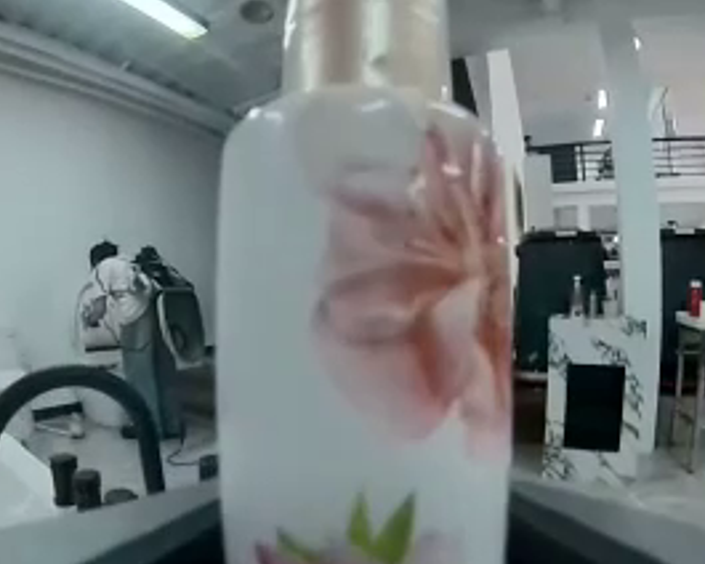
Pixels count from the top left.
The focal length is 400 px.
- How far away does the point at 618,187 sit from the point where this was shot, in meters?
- 1.989 meters
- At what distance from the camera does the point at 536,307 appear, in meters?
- 2.351 meters
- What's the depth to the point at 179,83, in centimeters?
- 336.4 centimeters
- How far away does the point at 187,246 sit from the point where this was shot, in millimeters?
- 3712 millimeters
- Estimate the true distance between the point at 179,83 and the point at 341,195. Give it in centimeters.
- 407.1 centimeters
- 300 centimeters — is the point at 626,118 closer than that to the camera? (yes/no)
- yes
